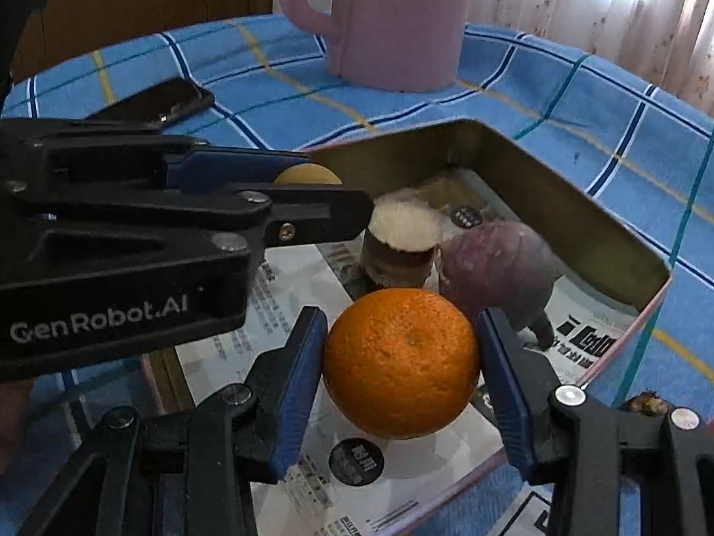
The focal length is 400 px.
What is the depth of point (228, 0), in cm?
85.9
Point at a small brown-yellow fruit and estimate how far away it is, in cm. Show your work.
Pixel: (304, 173)
Opposite edges: (281, 173), (334, 173)
Size in the image = 334 − 281 = 53 px
Actual size ≈ 1.9 cm
Depth = focal length × actual size / size in the image = 400 × 1.9 / 53 = 14.3 cm
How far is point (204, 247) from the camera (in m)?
0.066
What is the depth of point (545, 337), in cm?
16.4
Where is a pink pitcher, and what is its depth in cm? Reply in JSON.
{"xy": [392, 31], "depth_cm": 33.3}
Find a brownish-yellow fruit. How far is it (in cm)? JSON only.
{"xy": [399, 369], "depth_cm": 9.7}
